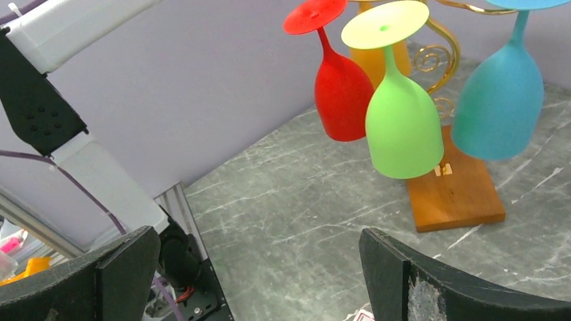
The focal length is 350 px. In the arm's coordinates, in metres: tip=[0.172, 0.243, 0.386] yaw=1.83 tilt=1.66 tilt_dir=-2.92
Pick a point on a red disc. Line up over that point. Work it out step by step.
Red disc: pixel (319, 15)
Going straight down, the gripper lands: below the picture
Gap right in the picture ~ 0.049 m
Gap up in the picture ~ 0.310 m
Picture right, in the arm's axes = (cos(yaw), sin(yaw)) = (cos(1.83), sin(1.83)) = (-0.256, 0.967)
Picture up, in the arm's axes = (-sin(yaw), cos(yaw)) = (-0.967, -0.256)
Move = gap right * picture right + gap up * picture up = 0.049 * (-0.256, 0.967) + 0.310 * (-0.967, -0.256) = (-0.312, -0.032) m
New position = tip + move = (0.172, 0.243) + (-0.312, -0.032) = (-0.140, 0.211) m
Distance to move = sqrt((-0.312)**2 + (-0.032)**2) = 0.314 m
Lined up to begin with (within 0.02 m)? 0.314 >= 0.02, so no
